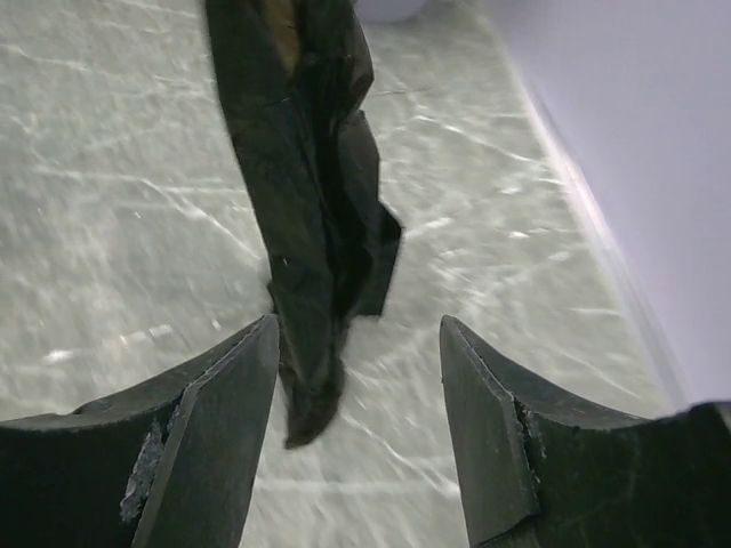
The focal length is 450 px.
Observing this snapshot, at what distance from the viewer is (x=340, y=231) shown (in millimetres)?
274

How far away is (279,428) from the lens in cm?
42.6

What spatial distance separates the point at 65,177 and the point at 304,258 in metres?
0.34

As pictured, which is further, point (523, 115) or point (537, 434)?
point (523, 115)

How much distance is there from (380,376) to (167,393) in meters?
0.39

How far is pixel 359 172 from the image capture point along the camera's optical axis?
247 mm

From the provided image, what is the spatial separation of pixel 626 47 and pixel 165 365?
0.59m

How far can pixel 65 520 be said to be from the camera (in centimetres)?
5.4

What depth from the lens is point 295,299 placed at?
303 millimetres

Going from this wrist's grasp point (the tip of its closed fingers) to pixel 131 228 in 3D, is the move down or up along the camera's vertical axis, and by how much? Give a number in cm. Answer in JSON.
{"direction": "up", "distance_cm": 6.2}

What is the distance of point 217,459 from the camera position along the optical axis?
9.4 centimetres

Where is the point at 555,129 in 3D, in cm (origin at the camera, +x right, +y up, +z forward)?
(24.9, 19.4, 61.1)

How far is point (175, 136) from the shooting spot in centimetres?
49.4

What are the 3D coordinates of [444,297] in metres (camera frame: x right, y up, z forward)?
(0.079, -0.029, 0.500)

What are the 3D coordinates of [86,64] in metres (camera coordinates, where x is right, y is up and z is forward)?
(-0.323, 0.233, 0.499)

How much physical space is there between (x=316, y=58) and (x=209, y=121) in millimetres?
367

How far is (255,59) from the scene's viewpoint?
0.604 ft

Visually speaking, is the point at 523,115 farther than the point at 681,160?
Yes

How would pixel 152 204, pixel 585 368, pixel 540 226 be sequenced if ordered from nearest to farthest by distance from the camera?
1. pixel 152 204
2. pixel 585 368
3. pixel 540 226

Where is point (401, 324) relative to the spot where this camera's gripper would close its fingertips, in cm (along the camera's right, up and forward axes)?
(3.5, -3.8, 33.1)

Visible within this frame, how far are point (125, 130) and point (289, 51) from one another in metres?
0.39

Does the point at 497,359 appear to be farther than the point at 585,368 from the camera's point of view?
No

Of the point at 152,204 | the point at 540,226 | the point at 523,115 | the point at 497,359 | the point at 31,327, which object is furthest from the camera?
the point at 523,115

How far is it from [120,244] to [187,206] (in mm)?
76

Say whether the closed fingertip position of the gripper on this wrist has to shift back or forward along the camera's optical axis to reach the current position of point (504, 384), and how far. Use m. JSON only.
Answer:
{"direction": "back", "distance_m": 0.060}

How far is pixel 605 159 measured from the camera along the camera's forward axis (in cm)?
56.3

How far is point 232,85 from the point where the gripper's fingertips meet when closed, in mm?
122
